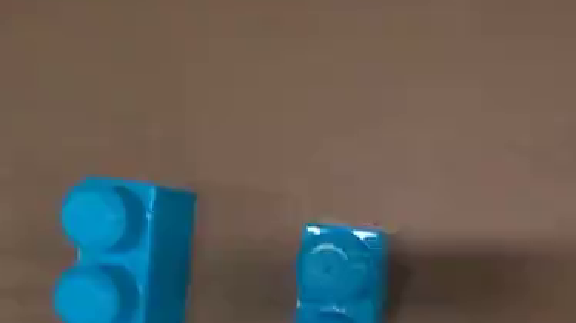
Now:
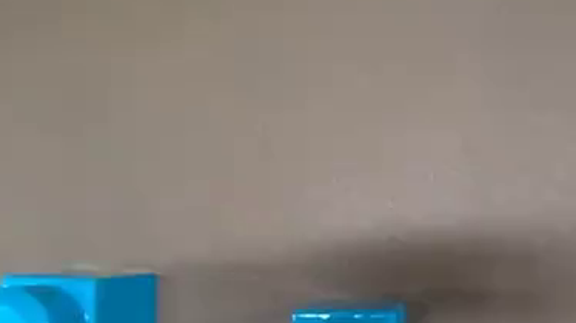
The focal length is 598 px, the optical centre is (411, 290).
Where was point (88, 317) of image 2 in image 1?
[149, 216]
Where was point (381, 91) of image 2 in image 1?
[388, 68]
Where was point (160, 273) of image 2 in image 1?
[199, 192]
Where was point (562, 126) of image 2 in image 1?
[526, 110]
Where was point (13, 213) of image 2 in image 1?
[88, 134]
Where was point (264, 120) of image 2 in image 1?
[294, 81]
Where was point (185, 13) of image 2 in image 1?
out of view
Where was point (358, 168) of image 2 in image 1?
[364, 126]
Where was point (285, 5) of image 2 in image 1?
out of view
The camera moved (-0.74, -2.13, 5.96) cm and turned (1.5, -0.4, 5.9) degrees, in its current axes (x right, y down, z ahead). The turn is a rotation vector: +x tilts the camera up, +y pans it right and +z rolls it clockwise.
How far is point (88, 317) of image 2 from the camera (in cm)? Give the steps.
Match in image 1: (149, 216)
Lens distortion: small
With the camera's turn undone = (149, 216) rotated by (-1.5, 0.4, -5.9) degrees = (149, 259)
Parallax in x = 149 - 88 = 61 px
Pixels from centre = 149 - 411 = -262 px
Depth = (focal length * move right - pixels from centre * move ahead) / parallax = (598 * (-0.74) - (-262) * 5.96) / 61 = (-442.52 - (-1561.52)) / 61 = 1119 / 61 = 18.3 cm
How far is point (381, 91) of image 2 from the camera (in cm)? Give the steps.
Match in image 1: (388, 68)
Lens distortion: small
With the camera's turn undone = (388, 68) rotated by (-1.5, 0.4, -5.9) degrees = (371, 89)
Parallax in x = 371 - 381 = -10 px
Pixels from centre = 371 - 411 = -40 px
Depth = (focal length * move right - pixels from centre * move ahead) / parallax = (598 * (-0.74) - (-40) * 5.96) / (-10) = (-442.52 - (-238.4)) / (-10) = -204.12 / (-10) = 20.4 cm
